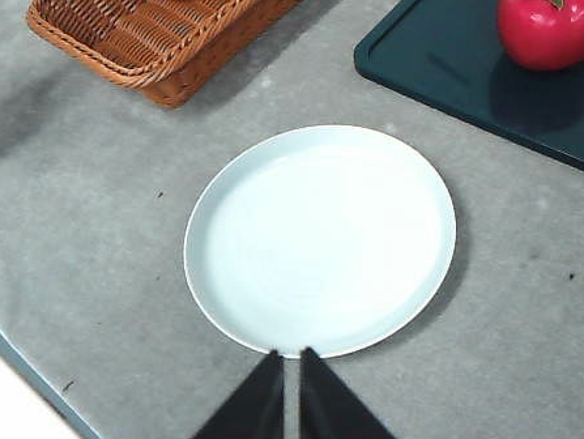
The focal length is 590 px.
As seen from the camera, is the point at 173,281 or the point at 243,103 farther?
the point at 243,103

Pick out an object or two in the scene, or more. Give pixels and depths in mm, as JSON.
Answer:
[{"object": "pale plate", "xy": [318, 239], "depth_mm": 410}, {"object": "tomato", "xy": [555, 8], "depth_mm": 399}]

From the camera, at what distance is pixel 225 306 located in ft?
1.286

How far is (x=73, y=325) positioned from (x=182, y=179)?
13.9cm

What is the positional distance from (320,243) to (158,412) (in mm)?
152

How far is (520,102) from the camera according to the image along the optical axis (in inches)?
17.28

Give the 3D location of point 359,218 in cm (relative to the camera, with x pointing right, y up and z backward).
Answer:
(4.8, 0.0, -41.3)

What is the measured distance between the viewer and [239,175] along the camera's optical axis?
1.472 feet

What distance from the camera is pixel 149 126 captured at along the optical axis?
518 mm

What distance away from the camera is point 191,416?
0.362 metres

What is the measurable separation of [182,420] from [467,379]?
0.568ft

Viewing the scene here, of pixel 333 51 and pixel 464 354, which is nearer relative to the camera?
pixel 464 354

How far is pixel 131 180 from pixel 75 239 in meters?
0.065

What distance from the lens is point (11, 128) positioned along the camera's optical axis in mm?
555

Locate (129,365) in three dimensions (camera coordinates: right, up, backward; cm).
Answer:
(-10.8, -9.7, -39.1)

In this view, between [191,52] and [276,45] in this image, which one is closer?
[191,52]

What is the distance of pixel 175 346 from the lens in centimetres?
39.2

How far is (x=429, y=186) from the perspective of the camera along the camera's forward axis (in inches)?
16.03
